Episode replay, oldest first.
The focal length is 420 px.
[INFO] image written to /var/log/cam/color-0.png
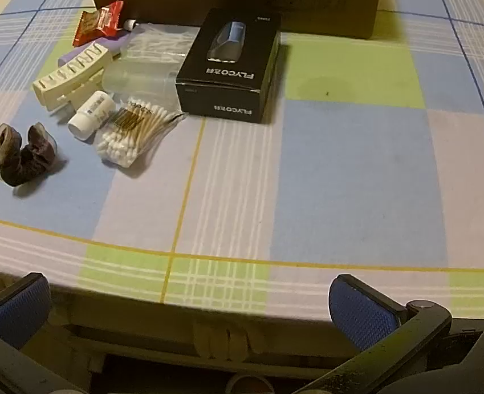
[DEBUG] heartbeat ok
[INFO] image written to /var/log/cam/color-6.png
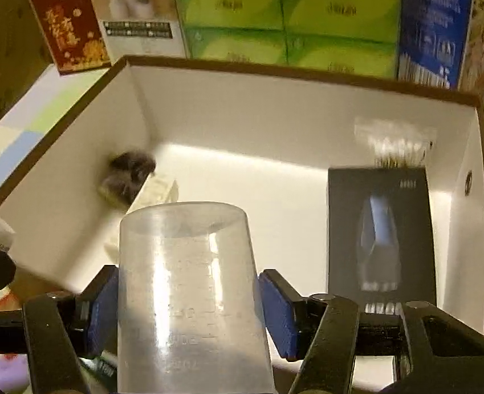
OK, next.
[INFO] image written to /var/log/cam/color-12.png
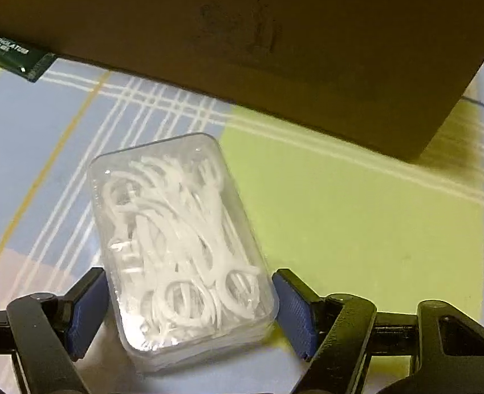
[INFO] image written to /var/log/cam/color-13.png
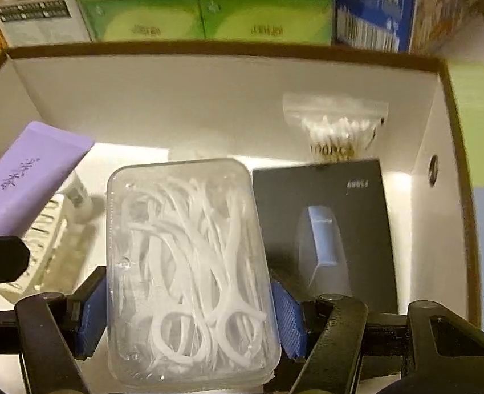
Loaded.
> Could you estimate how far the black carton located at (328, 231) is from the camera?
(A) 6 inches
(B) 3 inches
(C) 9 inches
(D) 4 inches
C
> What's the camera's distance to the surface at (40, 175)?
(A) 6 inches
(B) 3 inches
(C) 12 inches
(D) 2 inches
A
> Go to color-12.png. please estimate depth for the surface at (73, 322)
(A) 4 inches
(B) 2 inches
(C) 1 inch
A
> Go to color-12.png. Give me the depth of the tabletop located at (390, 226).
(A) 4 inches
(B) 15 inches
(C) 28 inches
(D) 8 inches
D
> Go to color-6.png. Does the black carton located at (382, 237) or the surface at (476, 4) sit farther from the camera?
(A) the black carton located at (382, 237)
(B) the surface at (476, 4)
B
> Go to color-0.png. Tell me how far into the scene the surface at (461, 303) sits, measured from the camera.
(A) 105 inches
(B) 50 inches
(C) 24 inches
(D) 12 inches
D
